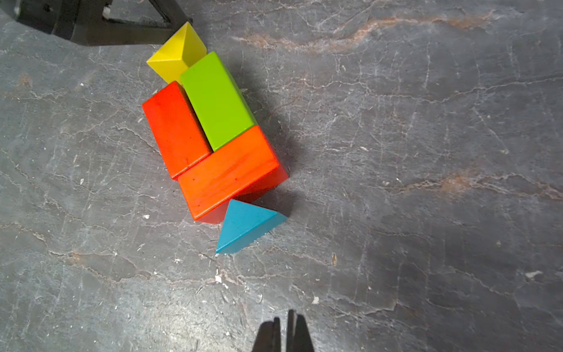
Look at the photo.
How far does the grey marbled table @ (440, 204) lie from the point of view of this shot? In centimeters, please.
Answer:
16.2 centimeters
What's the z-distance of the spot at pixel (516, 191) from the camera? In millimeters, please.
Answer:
156 millimeters
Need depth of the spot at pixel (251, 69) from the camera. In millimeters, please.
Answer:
212 millimeters
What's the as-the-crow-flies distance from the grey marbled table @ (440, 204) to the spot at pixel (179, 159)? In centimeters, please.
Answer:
16.0 centimeters
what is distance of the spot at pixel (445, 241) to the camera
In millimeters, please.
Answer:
157 millimeters
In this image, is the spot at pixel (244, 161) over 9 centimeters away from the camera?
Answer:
Yes
